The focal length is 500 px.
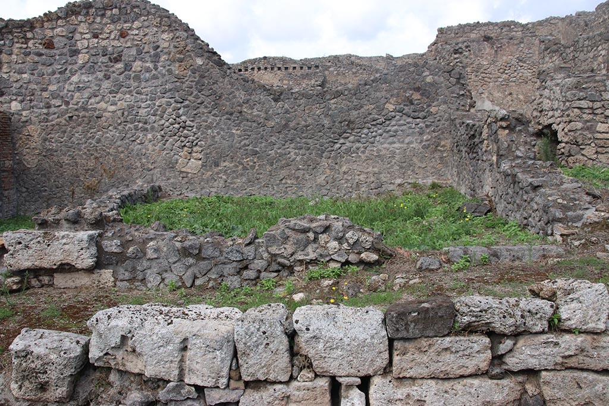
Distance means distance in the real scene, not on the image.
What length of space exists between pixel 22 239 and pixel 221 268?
206cm

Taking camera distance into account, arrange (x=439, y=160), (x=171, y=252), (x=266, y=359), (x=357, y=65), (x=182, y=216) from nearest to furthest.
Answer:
(x=266, y=359) < (x=171, y=252) < (x=182, y=216) < (x=439, y=160) < (x=357, y=65)

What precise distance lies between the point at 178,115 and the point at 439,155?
6.04 meters

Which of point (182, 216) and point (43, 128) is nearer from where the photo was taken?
point (182, 216)

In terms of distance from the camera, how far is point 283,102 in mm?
11469

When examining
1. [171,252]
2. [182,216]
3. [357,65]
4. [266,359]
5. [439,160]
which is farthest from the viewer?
[357,65]

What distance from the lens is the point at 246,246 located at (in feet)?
18.3

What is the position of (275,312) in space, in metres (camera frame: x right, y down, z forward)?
(-0.20, 0.76, 3.51)

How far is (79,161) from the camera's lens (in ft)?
39.9

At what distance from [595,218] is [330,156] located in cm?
626

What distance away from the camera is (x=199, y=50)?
38.1ft

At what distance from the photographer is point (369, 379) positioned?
3402 mm

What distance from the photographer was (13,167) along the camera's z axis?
12242 mm

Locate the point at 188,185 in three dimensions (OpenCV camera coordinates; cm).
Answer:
(-271, -42, 1183)

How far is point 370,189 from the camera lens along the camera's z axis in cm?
1139

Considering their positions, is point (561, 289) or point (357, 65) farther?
point (357, 65)

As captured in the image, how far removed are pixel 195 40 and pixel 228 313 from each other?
9266 mm

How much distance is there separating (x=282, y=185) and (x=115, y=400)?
27.3 ft

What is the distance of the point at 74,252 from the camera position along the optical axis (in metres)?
5.30

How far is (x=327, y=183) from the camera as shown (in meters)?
11.5

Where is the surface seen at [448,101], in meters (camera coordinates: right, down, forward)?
(3.15, -2.23, 11.05)

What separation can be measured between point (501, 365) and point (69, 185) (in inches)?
449

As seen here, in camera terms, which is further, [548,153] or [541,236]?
[548,153]
